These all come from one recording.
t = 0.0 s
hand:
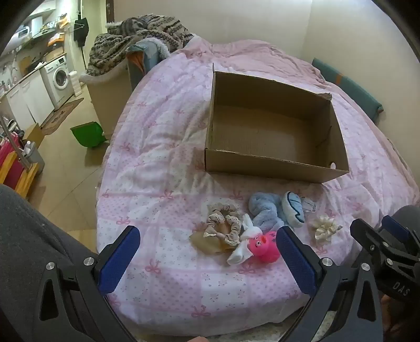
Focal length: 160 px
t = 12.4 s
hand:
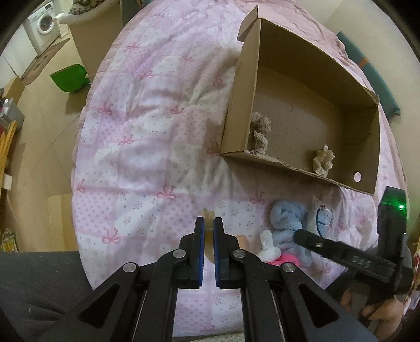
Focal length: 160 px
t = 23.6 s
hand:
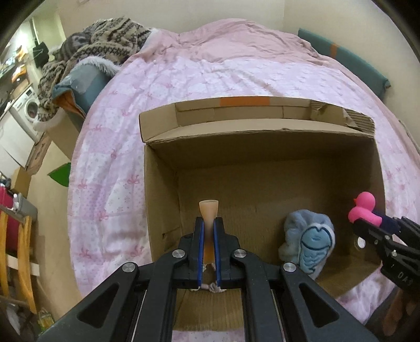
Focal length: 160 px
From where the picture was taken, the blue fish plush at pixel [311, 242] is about 14.0 centimeters away.
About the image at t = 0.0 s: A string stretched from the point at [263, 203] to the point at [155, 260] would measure 18.0 centimeters.
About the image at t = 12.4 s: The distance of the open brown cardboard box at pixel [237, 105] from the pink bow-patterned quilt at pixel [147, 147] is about 12.3 centimeters.
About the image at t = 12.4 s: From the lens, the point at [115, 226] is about 16.4 centimeters away.
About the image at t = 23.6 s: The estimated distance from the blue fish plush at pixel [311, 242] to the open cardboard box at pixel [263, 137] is 12.4 centimeters.
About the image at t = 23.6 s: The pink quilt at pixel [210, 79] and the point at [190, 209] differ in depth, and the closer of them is the point at [190, 209].
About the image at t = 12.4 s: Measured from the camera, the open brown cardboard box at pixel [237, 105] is 17.2 centimeters away.
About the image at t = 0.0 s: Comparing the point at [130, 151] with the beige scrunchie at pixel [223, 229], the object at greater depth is the point at [130, 151].
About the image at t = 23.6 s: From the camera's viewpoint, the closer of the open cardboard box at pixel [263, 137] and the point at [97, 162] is the open cardboard box at pixel [263, 137].
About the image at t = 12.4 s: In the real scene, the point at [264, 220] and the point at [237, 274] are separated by 15.7 centimeters, point to point.
